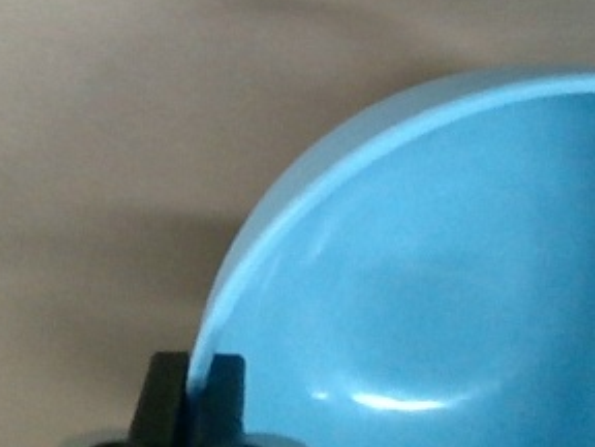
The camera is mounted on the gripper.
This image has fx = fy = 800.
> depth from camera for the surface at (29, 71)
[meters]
0.21 meters
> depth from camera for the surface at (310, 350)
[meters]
0.20 meters
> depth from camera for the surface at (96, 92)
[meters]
0.21 meters
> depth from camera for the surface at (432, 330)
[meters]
0.21 meters
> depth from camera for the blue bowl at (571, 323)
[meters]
0.21 meters
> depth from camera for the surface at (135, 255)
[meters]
0.23 meters
